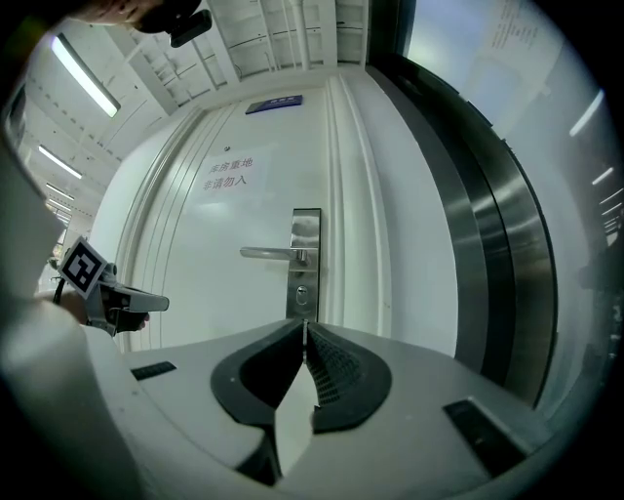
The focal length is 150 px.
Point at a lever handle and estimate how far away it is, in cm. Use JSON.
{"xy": [252, 252], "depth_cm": 27.6}
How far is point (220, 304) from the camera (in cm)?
32.2
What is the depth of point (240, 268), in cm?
34.3
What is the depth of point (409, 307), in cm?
24.9
